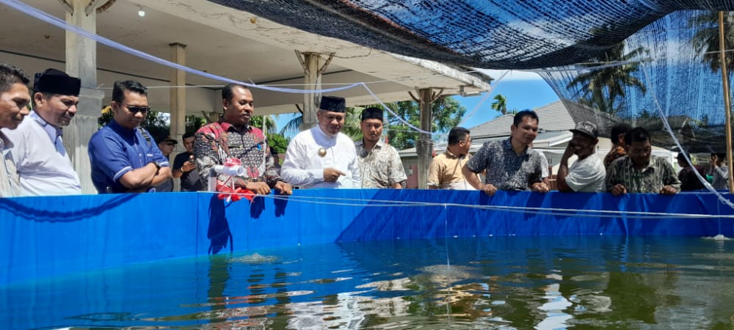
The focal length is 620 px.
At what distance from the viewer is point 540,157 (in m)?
6.98

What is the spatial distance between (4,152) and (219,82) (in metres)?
13.3

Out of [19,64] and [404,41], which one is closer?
[404,41]

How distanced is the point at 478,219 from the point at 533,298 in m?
3.64

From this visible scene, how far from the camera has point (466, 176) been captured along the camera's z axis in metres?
6.88

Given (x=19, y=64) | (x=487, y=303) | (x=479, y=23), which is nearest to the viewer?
(x=487, y=303)

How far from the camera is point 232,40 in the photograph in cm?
1238

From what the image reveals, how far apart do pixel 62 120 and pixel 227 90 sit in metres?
1.46

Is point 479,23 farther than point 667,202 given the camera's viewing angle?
No

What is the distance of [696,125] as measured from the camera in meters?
7.32

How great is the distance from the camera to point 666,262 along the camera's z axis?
4699 millimetres

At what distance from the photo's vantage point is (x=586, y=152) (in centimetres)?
680

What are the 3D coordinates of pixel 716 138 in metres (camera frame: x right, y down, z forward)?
(4.15, -0.32, 7.40)

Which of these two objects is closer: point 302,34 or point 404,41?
point 404,41

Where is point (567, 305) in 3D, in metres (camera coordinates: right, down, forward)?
(0.99, 0.70, 3.09)

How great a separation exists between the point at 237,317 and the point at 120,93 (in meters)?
2.41

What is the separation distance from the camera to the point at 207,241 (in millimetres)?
5066

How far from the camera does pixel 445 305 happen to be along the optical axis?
3090 millimetres

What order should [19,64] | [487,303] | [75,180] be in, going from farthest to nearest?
1. [19,64]
2. [75,180]
3. [487,303]

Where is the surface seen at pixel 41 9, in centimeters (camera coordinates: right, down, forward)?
(-524, -251, 1002)

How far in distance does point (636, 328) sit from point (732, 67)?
5.40 metres

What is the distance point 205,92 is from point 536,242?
13.9 metres

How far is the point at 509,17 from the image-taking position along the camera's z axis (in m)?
5.35
